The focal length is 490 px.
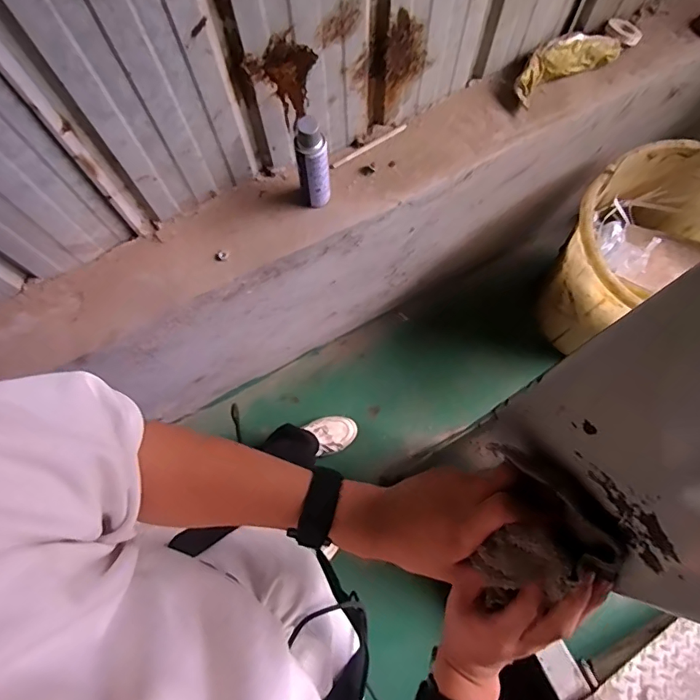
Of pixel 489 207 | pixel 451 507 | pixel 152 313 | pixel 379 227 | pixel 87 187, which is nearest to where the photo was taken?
pixel 451 507

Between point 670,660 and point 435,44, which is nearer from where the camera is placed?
point 435,44

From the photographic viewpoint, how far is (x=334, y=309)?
1.24 meters

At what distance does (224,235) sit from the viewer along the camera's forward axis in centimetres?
88.2

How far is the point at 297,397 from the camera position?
4.834 feet

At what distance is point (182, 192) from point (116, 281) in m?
0.20

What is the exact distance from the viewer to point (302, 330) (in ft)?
4.12

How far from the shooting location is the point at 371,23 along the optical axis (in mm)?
714

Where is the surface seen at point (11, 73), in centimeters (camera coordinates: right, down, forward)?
(-37.5, -30.7, 54.0)

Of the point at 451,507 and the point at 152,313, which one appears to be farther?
the point at 152,313

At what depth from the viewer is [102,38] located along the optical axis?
55.9cm

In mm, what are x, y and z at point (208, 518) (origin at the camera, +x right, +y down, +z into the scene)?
(-103, 123, 354)

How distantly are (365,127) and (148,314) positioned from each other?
0.52 meters

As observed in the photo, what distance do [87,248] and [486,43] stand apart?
79.4 centimetres

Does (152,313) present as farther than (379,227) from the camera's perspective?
No

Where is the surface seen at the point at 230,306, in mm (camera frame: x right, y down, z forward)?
(-229, -83, 937)

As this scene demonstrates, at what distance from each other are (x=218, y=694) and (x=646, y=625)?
4.421ft

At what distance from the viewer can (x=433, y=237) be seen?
112.5 cm

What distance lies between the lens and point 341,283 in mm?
1117

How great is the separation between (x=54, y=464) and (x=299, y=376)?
1.21 meters

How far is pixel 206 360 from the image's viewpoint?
1.10 meters

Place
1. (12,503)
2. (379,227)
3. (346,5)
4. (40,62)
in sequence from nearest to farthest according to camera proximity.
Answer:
(12,503) < (40,62) < (346,5) < (379,227)

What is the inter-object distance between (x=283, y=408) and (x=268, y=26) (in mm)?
1025
